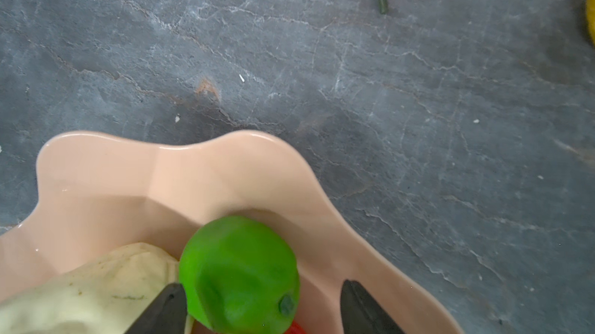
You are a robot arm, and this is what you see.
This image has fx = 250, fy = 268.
Which way should the camera pan to bring the peach-pink fruit bowl at pixel x=105, y=177 to the centre of the view, right or left? Answer: left
Which direction, left or right, would you tug the peach-pink fruit bowl at pixel x=105, y=177 to get it farther from the middle of the image? Answer: left
